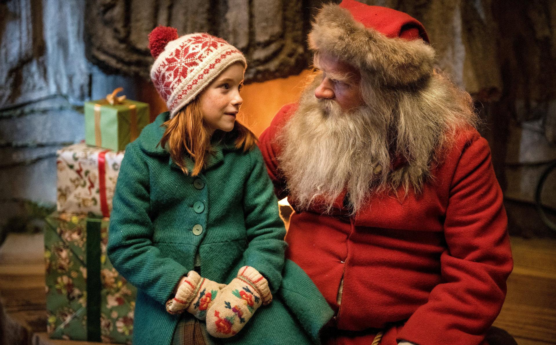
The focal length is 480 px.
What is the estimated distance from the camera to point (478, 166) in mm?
1368

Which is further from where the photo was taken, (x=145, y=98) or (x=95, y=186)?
(x=145, y=98)

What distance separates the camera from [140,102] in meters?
2.05

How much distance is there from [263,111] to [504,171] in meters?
1.69

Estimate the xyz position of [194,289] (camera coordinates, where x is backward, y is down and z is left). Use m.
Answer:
(-1.26, 0.31, 0.22)

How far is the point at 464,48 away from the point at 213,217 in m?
1.37

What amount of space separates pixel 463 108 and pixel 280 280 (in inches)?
29.5

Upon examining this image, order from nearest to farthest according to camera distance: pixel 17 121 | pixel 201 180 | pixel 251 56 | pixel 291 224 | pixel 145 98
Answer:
pixel 201 180 → pixel 291 224 → pixel 251 56 → pixel 145 98 → pixel 17 121

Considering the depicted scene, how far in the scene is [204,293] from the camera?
1.27 metres

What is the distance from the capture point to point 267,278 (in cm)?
134

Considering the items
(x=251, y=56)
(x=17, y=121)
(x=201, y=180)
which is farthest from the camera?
(x=17, y=121)

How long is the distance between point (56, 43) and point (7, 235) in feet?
3.82

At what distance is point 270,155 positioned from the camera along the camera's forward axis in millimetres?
1688

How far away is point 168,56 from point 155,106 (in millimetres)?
1105

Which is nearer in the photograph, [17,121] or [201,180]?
[201,180]

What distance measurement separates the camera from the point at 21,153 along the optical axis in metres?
2.84

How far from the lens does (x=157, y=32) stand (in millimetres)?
1379

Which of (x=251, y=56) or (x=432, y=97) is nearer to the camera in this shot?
(x=432, y=97)

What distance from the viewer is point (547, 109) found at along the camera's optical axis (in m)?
2.79

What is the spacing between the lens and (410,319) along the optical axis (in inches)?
53.6

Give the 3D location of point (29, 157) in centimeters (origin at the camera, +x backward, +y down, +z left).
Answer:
(-285, -9, 148)

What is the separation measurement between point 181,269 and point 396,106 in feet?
2.48

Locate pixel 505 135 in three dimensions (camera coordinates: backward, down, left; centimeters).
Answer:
(-296, -23, -141)
